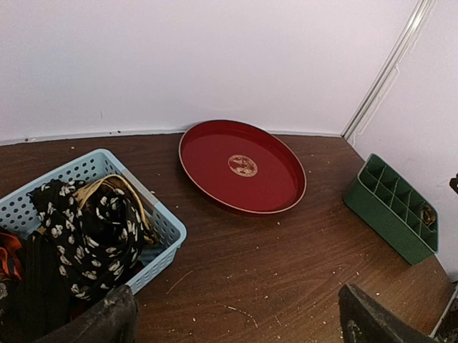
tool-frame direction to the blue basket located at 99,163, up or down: down
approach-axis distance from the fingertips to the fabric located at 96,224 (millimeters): 166
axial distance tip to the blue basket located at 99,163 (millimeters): 266
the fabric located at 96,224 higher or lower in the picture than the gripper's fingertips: higher
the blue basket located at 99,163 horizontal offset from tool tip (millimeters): 232 left
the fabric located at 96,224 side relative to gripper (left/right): left
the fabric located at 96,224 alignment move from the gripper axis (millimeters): 193 left and 90 down
